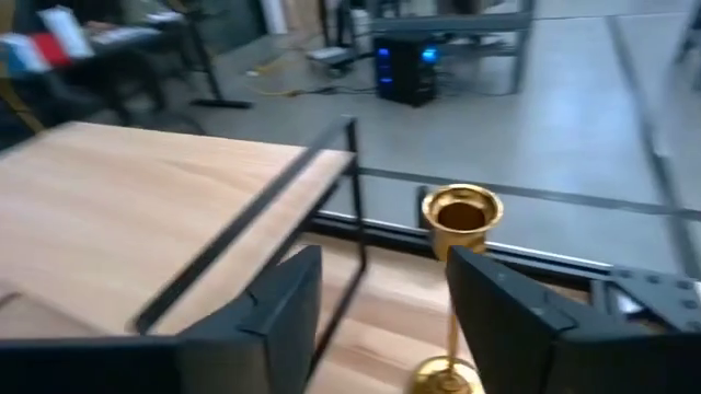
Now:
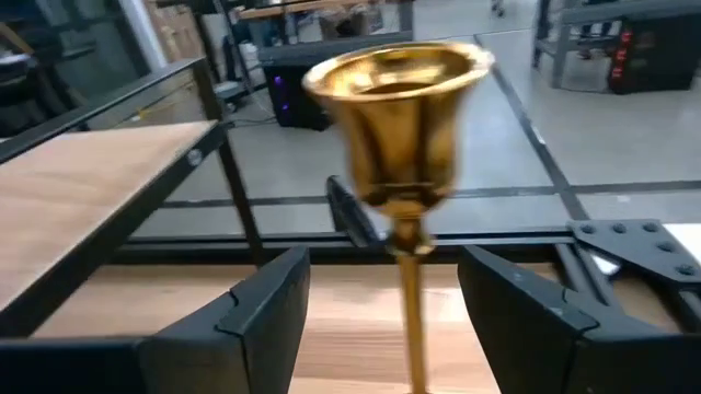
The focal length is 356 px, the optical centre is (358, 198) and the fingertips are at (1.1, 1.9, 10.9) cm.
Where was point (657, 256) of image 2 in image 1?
[677, 309]
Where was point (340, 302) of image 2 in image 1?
[410, 284]
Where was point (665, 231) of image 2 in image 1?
[694, 290]
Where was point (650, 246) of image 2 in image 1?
[675, 300]
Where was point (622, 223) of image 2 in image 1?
[659, 276]
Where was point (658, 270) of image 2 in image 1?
[671, 320]
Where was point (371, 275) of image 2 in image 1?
[437, 269]
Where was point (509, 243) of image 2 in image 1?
[550, 269]
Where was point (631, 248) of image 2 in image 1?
[657, 298]
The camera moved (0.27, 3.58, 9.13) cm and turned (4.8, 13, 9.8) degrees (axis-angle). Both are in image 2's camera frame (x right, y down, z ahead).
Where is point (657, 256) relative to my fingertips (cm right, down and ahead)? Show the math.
In image 1: (677, 309)
Lens distortion: small
Without the rotation = (677, 309) rotated by (-4.8, -13, -9.8) degrees = (573, 280)
Parallax in x = 573 - 657 = -84 px
Pixels from centre = 573 - 358 = 215 px
Depth = (focal length * move right - pixels from centre * move ahead) / parallax = (356 * 0.27 - 215 * 9.13) / (-84) = (96.12 - 1962.95) / (-84) = -1866.83 / (-84) = 22.2 cm
Right of the camera ≈ 18.9 cm
Down from the camera ≈ 3.7 cm
Offset = (right, down, depth) - fingertips = (18.9, 3.7, 22.2) - (1.1, 1.9, 10.9) = (17.8, 1.8, 11.3) cm
Between the fingers? no
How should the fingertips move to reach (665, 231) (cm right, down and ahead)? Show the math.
In image 1: (694, 290)
Lens distortion: small
Without the rotation = (694, 290) rotated by (-4.8, -13, -9.8) degrees = (581, 260)
Parallax in x = 581 - 665 = -84 px
Pixels from centre = 581 - 358 = 223 px
Depth = (focal length * move right - pixels from centre * move ahead) / parallax = (356 * 0.27 - 223 * 9.13) / (-84) = (96.12 - 2035.99) / (-84) = -1939.87 / (-84) = 23.1 cm
Right of the camera ≈ 20.2 cm
Down from the camera ≈ 2.2 cm
Offset = (right, down, depth) - fingertips = (20.2, 2.2, 23.1) - (1.1, 1.9, 10.9) = (19.1, 0.3, 12.2) cm
Between the fingers? no
